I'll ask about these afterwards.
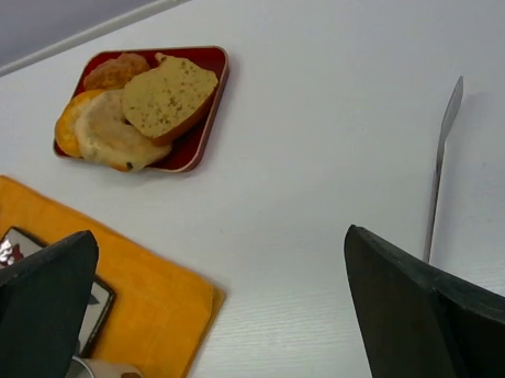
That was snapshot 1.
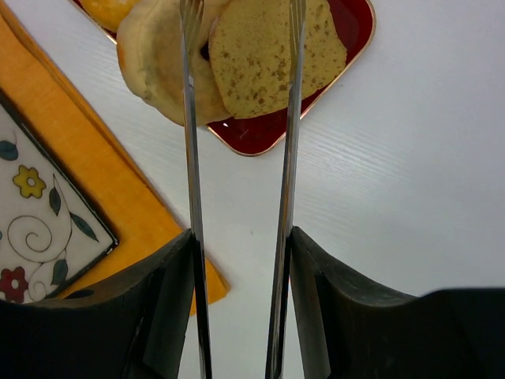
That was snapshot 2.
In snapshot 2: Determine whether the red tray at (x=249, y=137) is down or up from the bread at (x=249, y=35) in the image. down
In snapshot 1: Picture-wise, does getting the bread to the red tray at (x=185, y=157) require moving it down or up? down
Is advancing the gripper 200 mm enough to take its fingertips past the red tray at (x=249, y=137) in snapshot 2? yep
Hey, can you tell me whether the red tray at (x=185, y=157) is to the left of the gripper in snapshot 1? yep
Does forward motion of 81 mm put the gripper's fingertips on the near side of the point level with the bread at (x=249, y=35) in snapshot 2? yep
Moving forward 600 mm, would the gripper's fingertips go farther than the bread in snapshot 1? yep
